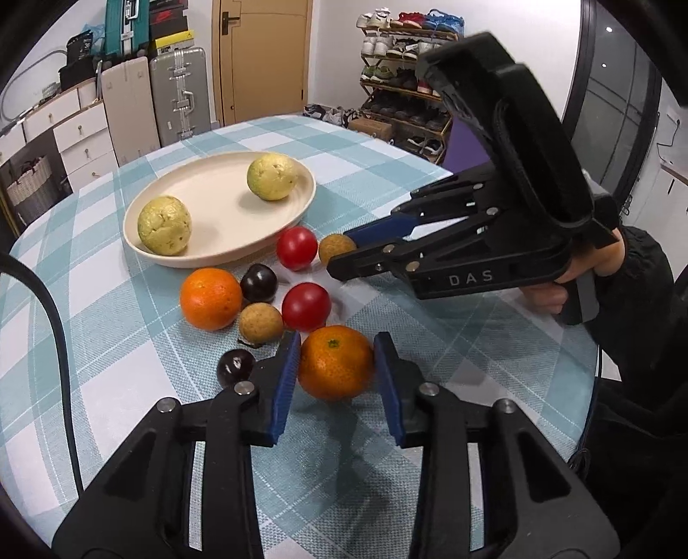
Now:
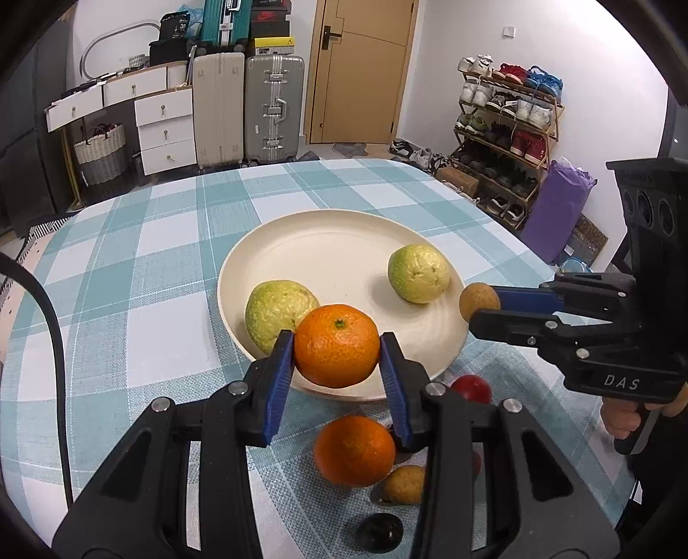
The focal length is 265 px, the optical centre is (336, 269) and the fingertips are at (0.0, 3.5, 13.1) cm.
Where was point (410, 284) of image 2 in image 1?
[260, 182]
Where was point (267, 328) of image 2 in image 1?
[147, 225]
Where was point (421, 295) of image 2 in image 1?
[271, 189]
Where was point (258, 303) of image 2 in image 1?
[143, 214]
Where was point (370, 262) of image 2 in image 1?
[239, 184]
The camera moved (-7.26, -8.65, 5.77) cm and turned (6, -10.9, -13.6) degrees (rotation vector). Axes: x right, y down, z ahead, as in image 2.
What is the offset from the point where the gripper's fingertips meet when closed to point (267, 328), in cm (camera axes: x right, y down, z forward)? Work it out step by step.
Match in image 1: (147, 225)
Lens distortion: too large to triangulate
Depth ≈ 15.8 cm
Right of the camera ≈ -4.3 cm
Down from the camera ≈ 3.6 cm
From the fingertips = (right, down, depth) - fingertips = (-4.3, 3.6, 15.8) - (0.0, 3.5, 13.1) = (-4.3, 0.1, 2.7) cm
Between the fingers? no
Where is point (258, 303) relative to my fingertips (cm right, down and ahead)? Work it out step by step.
Match in image 1: (143, 214)
Lens distortion: too large to triangulate
Depth ≈ 16.5 cm
Right of the camera ≈ -5.1 cm
Down from the camera ≈ 2.2 cm
From the fingertips = (right, down, depth) - fingertips = (-5.1, 2.2, 16.5) - (0.0, 3.5, 13.1) = (-5.1, -1.3, 3.4) cm
Between the fingers? no
